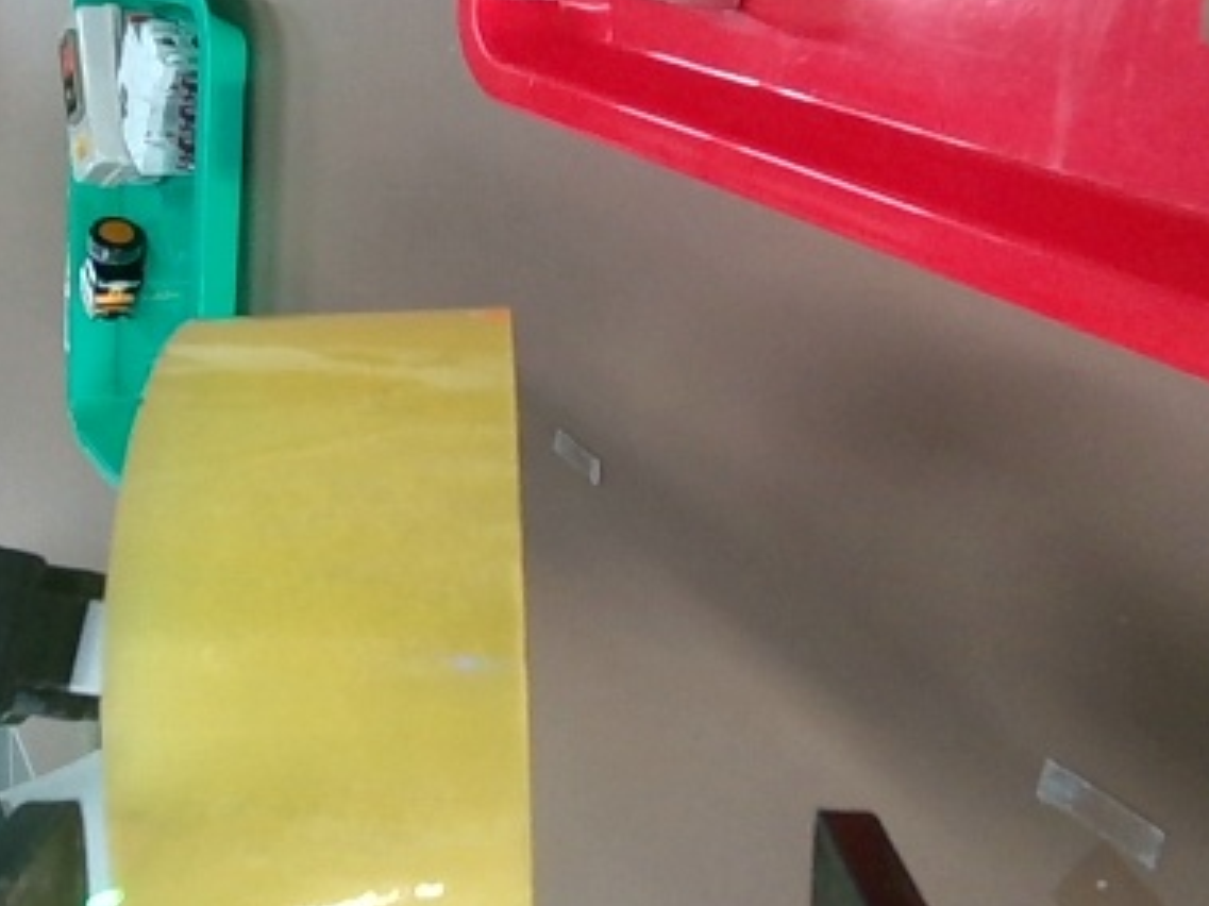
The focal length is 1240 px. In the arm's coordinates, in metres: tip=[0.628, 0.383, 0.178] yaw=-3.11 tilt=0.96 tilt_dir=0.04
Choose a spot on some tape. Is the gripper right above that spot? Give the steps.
Tape: at (330, 671)
Where the gripper would land: (463, 837)
Error right in the image ≈ -0.004 m
Error up in the image ≈ 0.025 m
Image right, in the arm's axes = (cos(yaw), sin(yaw)) = (cos(-3.11), sin(-3.11)) = (-1.000, -0.032)
Image up, in the arm's axes = (-sin(yaw), cos(yaw)) = (0.032, -1.000)
Move = error right × image right + error up × image up = -0.004 × (-1.000, -0.032) + 0.025 × (0.032, -1.000) = (0.005, -0.025) m
Target = tip + move = (0.628, 0.383) + (0.005, -0.025) = (0.633, 0.358) m
Distance to move = √(0.005² + (-0.025)²) = 0.025 m
Lined up (within 0.02 m)? 0.025 ≥ 0.02, so no
